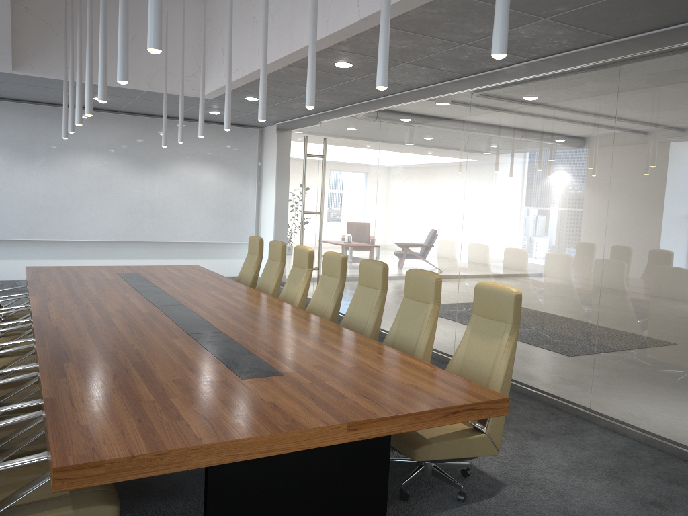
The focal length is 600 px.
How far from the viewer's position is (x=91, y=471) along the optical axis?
90.2 inches

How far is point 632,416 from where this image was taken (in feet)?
17.1

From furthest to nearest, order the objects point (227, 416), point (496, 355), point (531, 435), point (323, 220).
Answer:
point (323, 220)
point (531, 435)
point (496, 355)
point (227, 416)

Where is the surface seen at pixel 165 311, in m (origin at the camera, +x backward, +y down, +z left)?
(-5.31, 0.48, 1.59)

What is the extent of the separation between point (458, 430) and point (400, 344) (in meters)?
1.16

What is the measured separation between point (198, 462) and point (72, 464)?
488mm

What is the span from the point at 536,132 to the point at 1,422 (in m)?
5.33

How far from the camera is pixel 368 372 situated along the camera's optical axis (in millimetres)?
3691

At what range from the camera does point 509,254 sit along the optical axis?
652cm

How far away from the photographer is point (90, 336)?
4264 mm

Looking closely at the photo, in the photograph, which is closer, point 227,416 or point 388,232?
point 227,416

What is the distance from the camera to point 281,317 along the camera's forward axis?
529cm

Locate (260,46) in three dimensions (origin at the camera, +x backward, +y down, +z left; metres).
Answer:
(-7.13, -2.54, 1.00)

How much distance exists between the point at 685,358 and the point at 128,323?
14.7 ft

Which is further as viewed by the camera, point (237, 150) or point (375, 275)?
point (237, 150)

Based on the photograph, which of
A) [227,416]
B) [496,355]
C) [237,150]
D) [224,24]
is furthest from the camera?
[237,150]

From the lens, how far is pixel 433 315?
4.83m

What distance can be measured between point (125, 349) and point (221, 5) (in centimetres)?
618

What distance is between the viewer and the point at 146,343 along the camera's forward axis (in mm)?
4133

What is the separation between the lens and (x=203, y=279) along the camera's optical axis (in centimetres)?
744

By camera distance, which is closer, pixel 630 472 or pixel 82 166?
pixel 630 472

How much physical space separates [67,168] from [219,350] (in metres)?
8.68

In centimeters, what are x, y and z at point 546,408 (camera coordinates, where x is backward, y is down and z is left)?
(-592, 150, -201)
